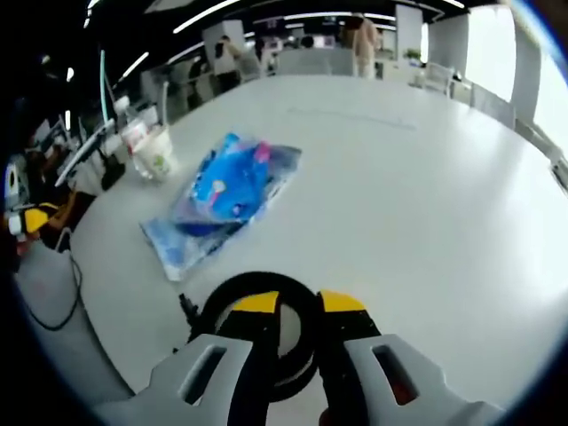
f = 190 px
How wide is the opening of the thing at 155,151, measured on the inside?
approx. 60mm
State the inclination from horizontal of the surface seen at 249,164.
approx. 10°
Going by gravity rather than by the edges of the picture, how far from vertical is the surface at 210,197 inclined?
approx. 26°
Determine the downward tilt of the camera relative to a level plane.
approx. 50°
